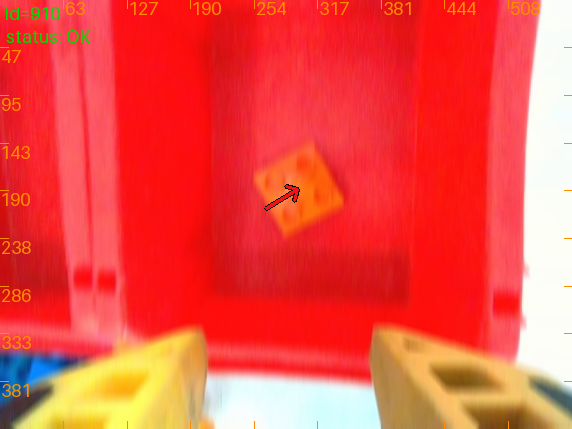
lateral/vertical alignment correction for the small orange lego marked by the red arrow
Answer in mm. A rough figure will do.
6mm right / 11mm up
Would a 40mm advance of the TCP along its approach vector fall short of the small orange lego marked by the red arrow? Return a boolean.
true
